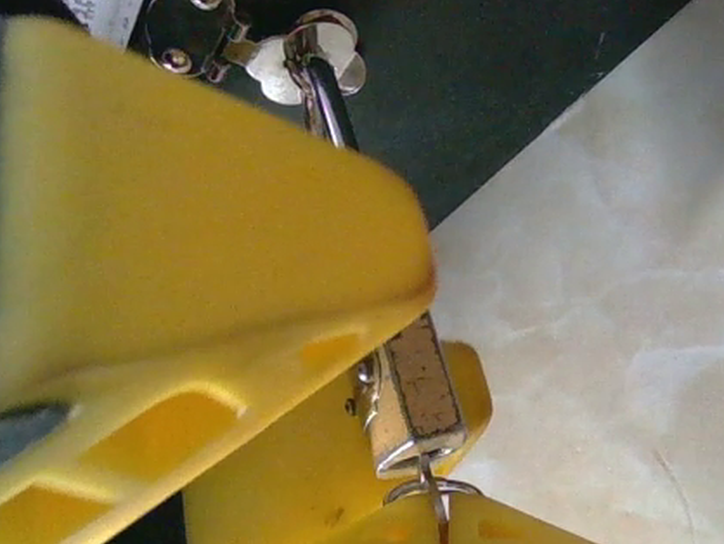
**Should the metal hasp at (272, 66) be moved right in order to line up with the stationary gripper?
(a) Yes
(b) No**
a

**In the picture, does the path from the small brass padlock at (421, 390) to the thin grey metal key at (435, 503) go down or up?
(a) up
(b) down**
b

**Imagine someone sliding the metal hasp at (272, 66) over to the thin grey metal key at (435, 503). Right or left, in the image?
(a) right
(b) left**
a

